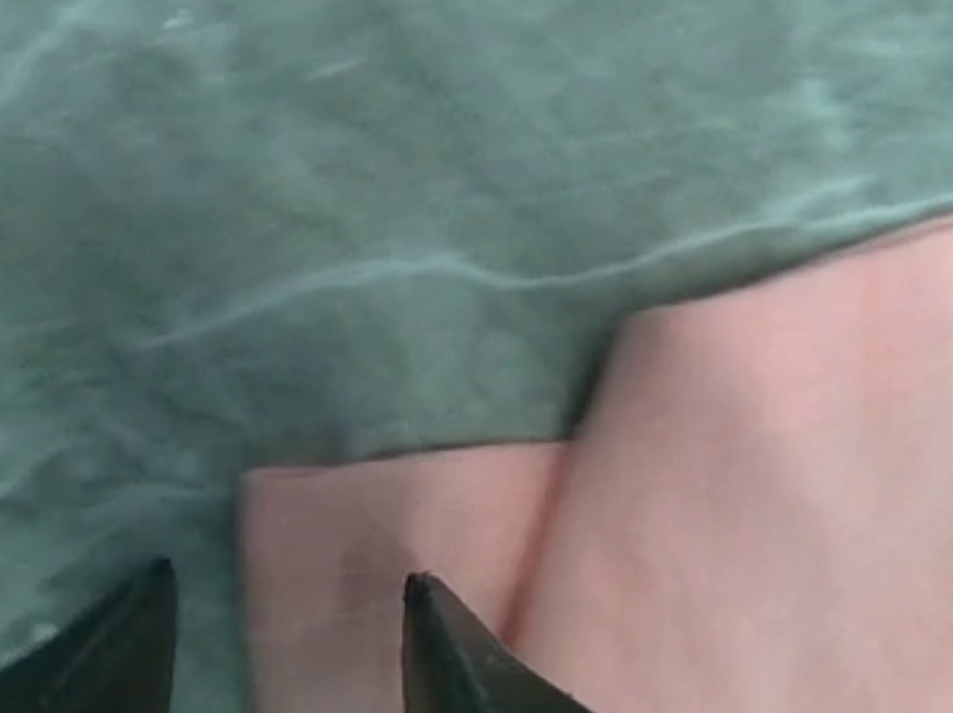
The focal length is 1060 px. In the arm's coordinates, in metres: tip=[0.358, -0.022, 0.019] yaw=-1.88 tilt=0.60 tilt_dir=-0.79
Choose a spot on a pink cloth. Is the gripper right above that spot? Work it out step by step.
Pink cloth: pixel (857, 541)
Going straight down, the gripper lands at: (274, 574)
Gap right in the picture ≈ 0.104 m
Gap up in the picture ≈ -0.006 m (measured in the arm's xy plane; from this camera angle, the point appears above the landing spot)
Picture right, in the arm's axes = (cos(yaw), sin(yaw)) = (cos(-1.88), sin(-1.88)) = (-0.304, -0.953)
Picture up, in the arm's axes = (-sin(yaw), cos(yaw)) = (0.953, -0.304)
Move = gap right · picture right + gap up · picture up = 0.104 · (-0.304, -0.953) + (-0.006) · (0.953, -0.304) = (-0.037, -0.097) m
Goal = tip + move = (0.358, -0.022) + (-0.037, -0.097) = (0.321, -0.119) m
Length of the move = √((-0.037)² + (-0.097)²) = 0.104 m
Lined up (within 0.02 m)? 0.104 ≥ 0.02, so no
